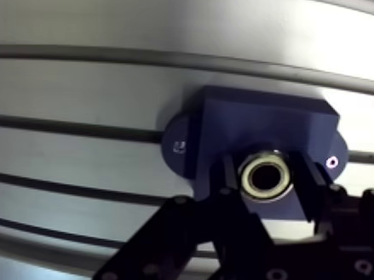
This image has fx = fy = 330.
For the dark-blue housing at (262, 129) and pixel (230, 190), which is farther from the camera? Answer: The dark-blue housing at (262, 129) is the more distant one.
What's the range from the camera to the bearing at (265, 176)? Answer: Close to 17.8cm.
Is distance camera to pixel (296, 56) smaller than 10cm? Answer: No
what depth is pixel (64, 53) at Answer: It's about 18.8cm away.
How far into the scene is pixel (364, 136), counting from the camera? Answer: About 19.5cm from the camera.
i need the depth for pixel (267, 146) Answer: Roughly 17.2cm.
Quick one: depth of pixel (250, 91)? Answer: The depth is 18.2cm.
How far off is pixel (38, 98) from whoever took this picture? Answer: The depth is 19.6cm.
